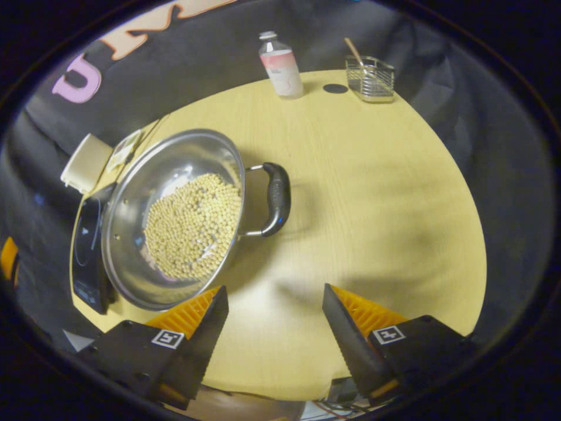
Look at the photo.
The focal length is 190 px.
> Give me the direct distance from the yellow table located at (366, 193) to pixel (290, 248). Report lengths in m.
Roughly 0.127 meters.
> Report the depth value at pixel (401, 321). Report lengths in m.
Roughly 0.073 meters.
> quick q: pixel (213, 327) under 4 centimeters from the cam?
No.
